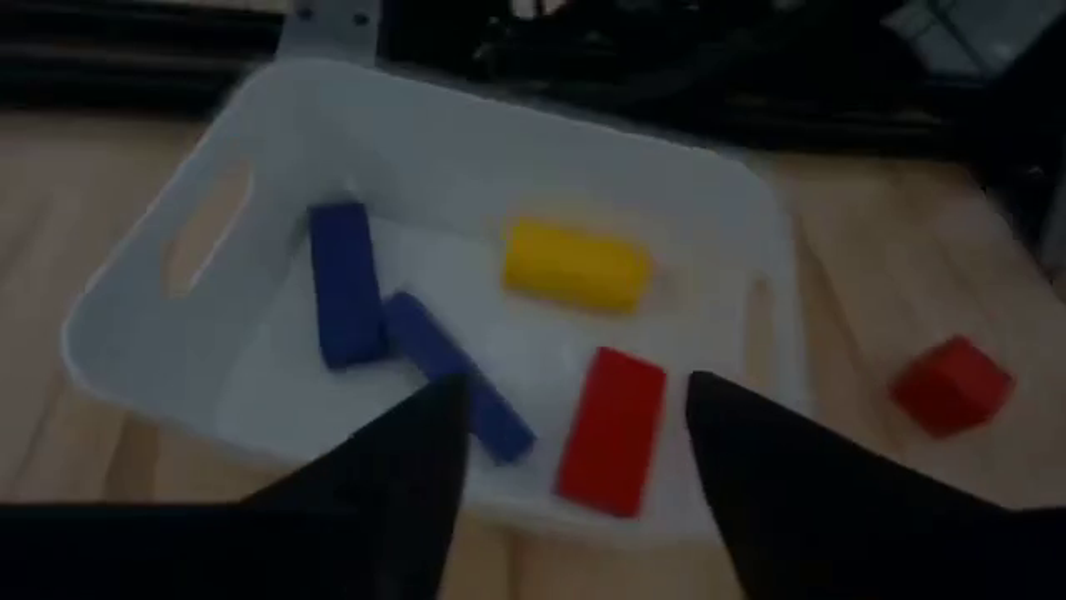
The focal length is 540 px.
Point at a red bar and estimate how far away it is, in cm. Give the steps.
Position in the image: (610, 427)
Opposite edges: (595, 509), (633, 355)
Size in pixels = √((633 − 595)² + (509 − 355)²) = 159 px
Physical size ≈ 6.2 cm
Distance from the camera = focal length × physical size ÷ size in pixels = 540 × 6.2 ÷ 159 = 21.1 cm
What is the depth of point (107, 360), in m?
0.15
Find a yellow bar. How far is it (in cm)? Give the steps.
Position in the image: (575, 264)
Opposite edges: (506, 250), (649, 285)
Size in pixels = √((649 − 506)² + (285 − 250)²) = 147 px
Physical size ≈ 6.2 cm
Distance from the camera = focal length × physical size ÷ size in pixels = 540 × 6.2 ÷ 147 = 22.8 cm
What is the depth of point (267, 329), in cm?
22.3
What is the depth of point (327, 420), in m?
0.21
